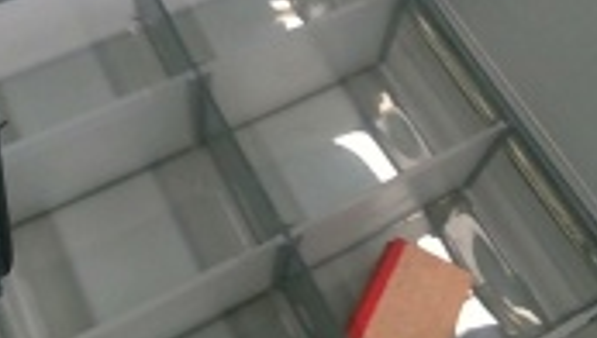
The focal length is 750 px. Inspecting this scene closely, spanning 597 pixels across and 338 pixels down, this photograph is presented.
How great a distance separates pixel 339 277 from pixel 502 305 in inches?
1.81

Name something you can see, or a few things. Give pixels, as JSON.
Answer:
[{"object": "box", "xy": [267, 163]}]

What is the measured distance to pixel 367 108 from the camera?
0.234m

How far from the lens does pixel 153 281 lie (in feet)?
0.682

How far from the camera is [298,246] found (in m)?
0.174

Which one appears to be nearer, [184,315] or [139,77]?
[184,315]

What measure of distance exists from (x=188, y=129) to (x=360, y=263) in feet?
0.199

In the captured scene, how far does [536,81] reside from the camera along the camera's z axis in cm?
22.7

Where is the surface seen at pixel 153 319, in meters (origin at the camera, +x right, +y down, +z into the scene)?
(-0.032, 0.033, 0.173)

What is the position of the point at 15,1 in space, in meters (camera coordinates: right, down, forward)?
(-0.077, -0.046, 0.201)

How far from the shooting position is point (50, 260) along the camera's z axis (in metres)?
0.208

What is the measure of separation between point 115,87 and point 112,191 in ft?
0.112

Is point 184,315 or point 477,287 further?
point 477,287

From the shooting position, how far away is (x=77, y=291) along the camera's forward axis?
0.205 m

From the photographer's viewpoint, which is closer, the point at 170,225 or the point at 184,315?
the point at 184,315

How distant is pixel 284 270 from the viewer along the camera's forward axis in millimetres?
196

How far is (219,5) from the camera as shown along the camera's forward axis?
0.798ft

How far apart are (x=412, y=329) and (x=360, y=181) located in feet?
0.163
